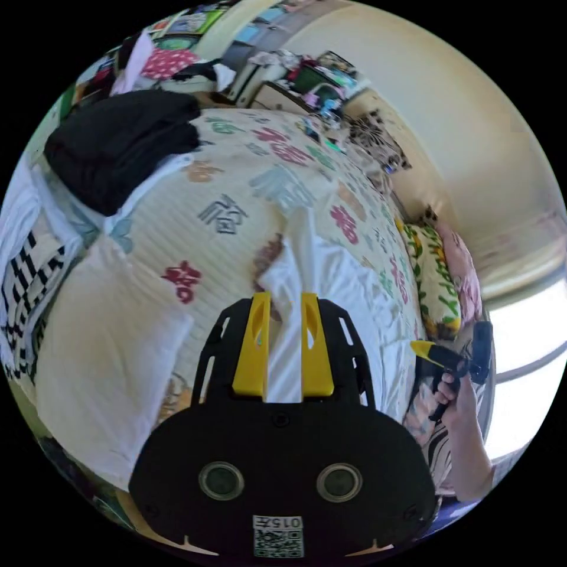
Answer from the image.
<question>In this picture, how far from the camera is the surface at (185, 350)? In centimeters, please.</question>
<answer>14.2cm</answer>
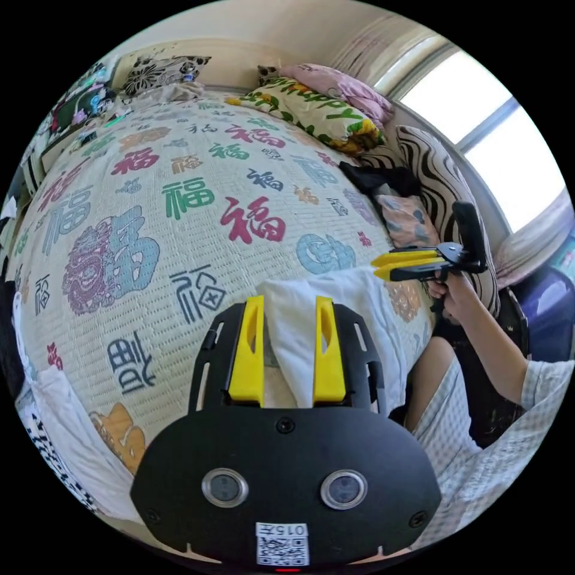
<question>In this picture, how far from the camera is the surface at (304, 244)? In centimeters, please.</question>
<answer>27.3cm</answer>
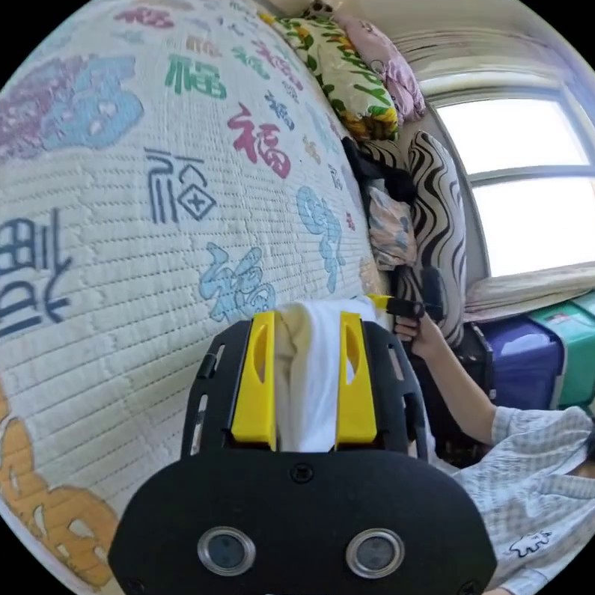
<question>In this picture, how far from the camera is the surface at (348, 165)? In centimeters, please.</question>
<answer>52.9cm</answer>
